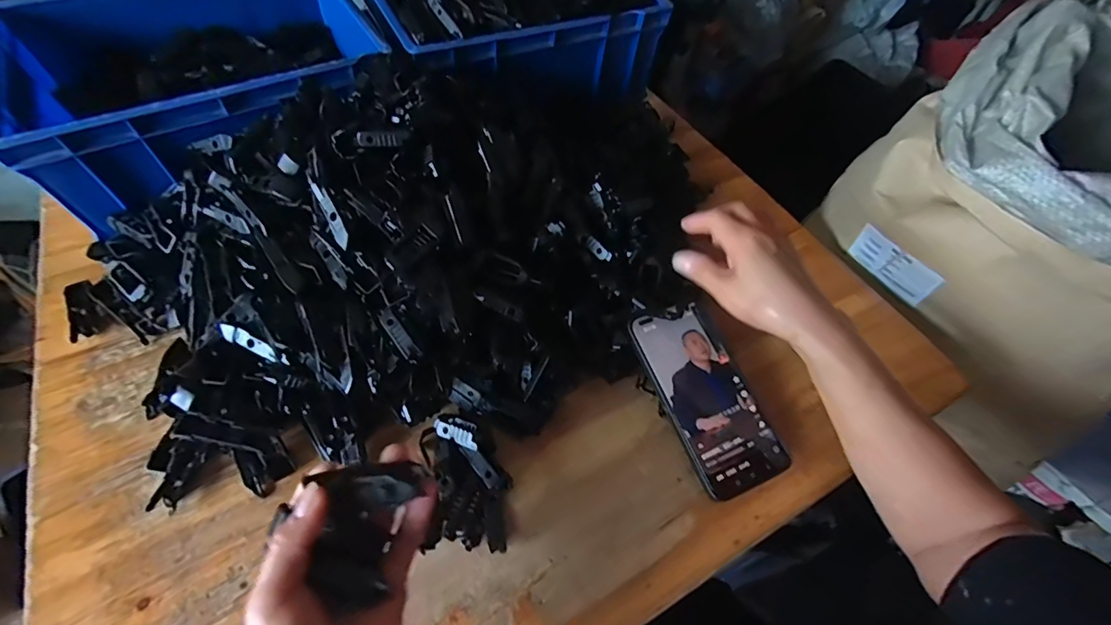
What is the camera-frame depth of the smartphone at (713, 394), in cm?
40.0
